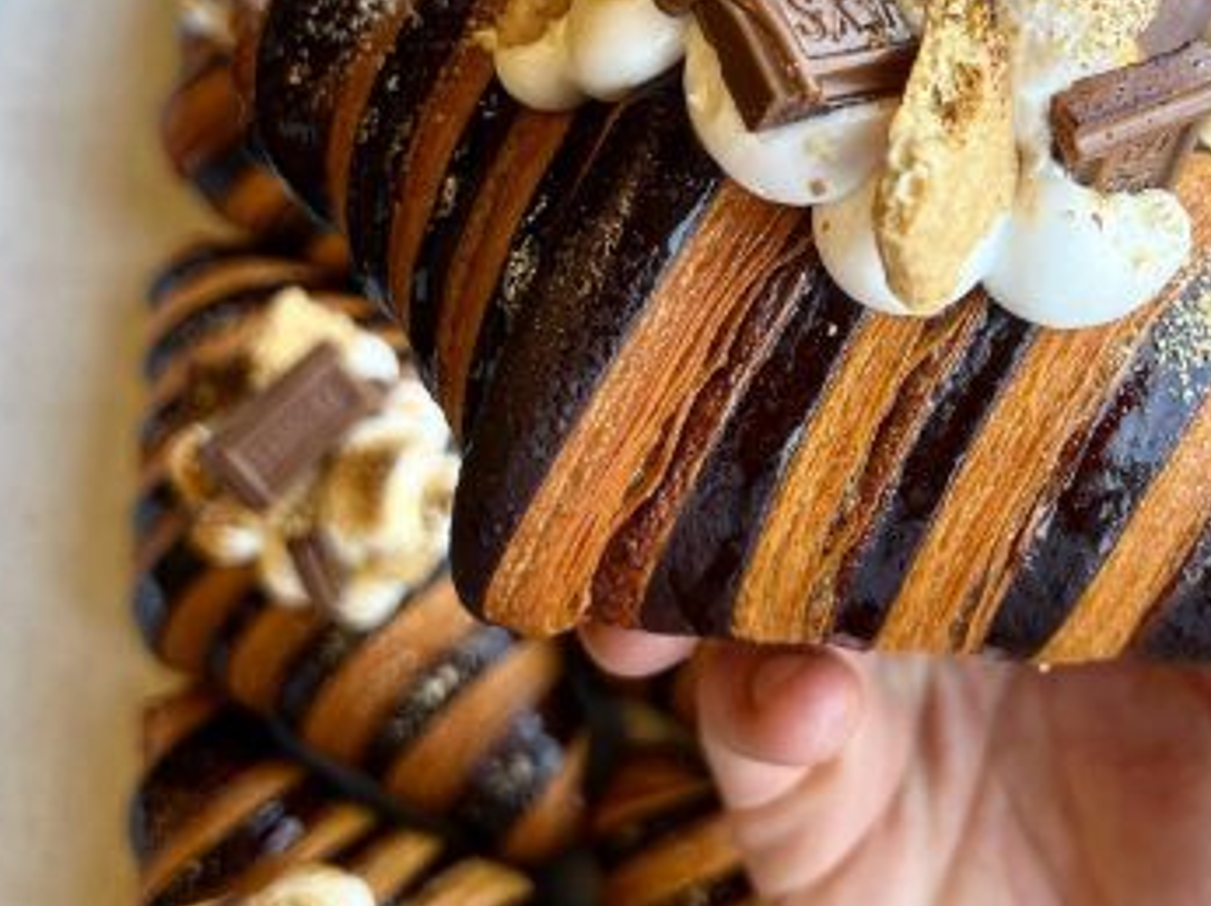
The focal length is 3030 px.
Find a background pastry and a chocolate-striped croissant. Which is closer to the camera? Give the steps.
Background pastry: at (337, 561), depth ≈ 48.1 cm
Chocolate-striped croissant: at (792, 386), depth ≈ 33.1 cm
Depths: 33.1 < 48.1
Answer: chocolate-striped croissant
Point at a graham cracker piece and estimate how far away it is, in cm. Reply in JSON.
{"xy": [946, 148], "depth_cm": 31.3}
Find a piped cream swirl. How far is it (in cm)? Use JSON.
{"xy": [344, 487], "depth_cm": 48.0}
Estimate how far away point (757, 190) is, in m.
0.325
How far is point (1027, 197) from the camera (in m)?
0.327
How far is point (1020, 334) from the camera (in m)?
0.334
